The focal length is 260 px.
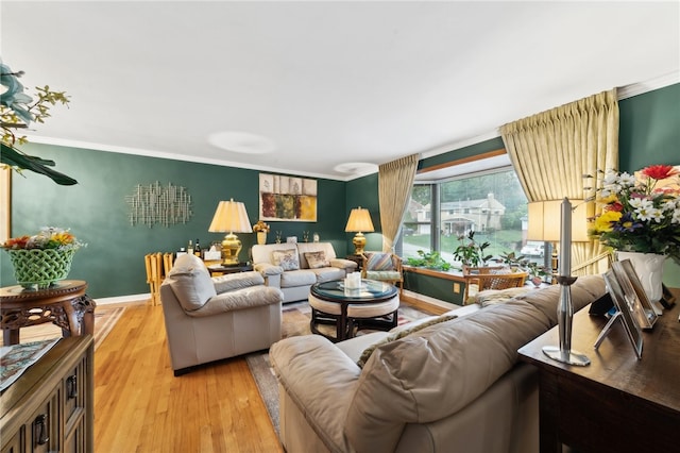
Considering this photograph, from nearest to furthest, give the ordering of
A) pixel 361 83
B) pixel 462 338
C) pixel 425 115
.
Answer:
pixel 462 338 < pixel 361 83 < pixel 425 115

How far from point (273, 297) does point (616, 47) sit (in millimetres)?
3104

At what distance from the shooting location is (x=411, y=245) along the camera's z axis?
476cm

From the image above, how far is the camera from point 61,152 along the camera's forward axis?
3590 millimetres

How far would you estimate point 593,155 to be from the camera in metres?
2.31

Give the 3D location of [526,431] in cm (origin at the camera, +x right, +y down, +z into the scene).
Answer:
(64, 70, 88)

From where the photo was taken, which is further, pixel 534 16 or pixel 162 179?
pixel 162 179

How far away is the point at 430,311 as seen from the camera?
12.1 feet

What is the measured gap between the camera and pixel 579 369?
2.10 ft

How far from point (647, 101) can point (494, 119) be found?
3.62 feet

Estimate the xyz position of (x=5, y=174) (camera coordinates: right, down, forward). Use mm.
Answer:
(-4333, -668, 3346)

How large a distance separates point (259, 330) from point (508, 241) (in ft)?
11.0

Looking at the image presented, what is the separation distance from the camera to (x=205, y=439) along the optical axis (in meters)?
1.45

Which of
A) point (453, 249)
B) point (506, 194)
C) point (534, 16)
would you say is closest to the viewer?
point (534, 16)

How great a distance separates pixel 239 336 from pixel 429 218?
11.7 ft

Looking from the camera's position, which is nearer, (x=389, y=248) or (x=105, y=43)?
(x=105, y=43)

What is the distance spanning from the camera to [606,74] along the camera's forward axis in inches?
79.5

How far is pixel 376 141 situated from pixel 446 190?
65.2 inches

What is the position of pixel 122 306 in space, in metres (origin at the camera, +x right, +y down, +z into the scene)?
(-3.19, 1.18, 3.79)

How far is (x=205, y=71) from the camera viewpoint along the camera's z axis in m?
2.01

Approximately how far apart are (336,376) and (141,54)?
2394 mm

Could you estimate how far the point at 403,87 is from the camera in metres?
2.20

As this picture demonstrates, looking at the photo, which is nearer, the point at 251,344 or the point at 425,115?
the point at 251,344
